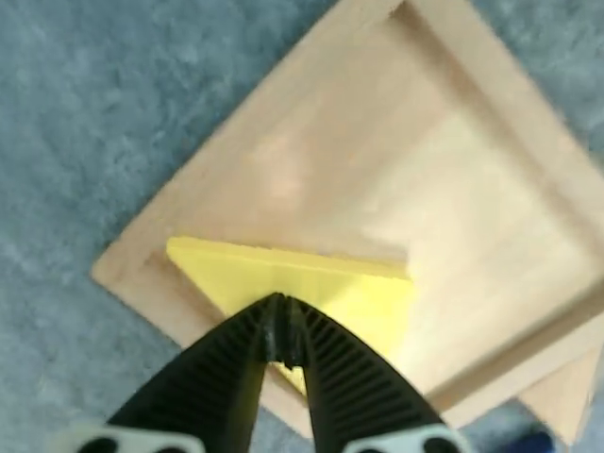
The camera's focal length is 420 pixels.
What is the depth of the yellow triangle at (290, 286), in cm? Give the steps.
Physical size ≈ 7.2 cm
Edges: (166, 253), (406, 317)
Size in pixels = √((406 - 166)² + (317 - 253)²) = 248 px
Distance = focal length · physical size / size in pixels = 420 · 7.2 / 248 = 12.2 cm
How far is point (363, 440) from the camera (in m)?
0.07
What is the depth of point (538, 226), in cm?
12.3
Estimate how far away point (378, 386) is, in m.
0.09
